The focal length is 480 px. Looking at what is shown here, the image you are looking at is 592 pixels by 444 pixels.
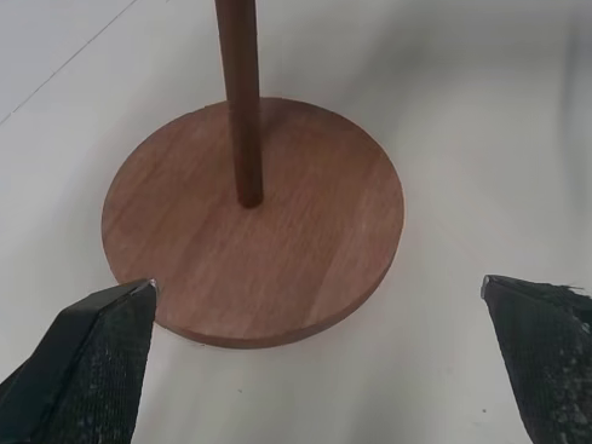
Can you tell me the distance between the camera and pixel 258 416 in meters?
0.176

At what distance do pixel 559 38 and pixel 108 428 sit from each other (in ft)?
1.107

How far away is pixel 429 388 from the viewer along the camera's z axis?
0.179 meters

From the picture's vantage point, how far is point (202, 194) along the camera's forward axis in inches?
8.52

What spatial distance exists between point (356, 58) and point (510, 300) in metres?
0.240

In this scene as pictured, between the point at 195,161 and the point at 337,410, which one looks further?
the point at 195,161

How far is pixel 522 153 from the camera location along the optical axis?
0.251 metres

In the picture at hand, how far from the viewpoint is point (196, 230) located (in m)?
0.205

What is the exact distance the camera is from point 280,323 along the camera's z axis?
17.8cm

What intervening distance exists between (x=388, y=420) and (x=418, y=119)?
16.8cm

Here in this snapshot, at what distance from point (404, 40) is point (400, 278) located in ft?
0.574

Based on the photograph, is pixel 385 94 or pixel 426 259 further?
pixel 385 94

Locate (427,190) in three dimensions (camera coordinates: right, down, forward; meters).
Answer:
(0.067, -0.016, 0.245)

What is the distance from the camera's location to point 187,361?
190 mm

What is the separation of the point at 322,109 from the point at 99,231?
12.7 centimetres

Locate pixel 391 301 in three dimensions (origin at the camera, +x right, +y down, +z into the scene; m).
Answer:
(0.041, 0.035, 0.207)

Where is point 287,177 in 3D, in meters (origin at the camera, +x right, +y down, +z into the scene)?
(-0.004, -0.020, 0.221)

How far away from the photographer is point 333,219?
0.675ft

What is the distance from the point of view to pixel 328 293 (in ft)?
0.607

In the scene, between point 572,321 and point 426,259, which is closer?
point 572,321

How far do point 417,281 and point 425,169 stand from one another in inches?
2.67

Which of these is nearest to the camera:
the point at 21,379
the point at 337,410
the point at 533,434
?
the point at 21,379

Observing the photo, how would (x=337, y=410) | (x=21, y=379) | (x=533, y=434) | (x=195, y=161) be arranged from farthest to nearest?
(x=195, y=161), (x=337, y=410), (x=533, y=434), (x=21, y=379)
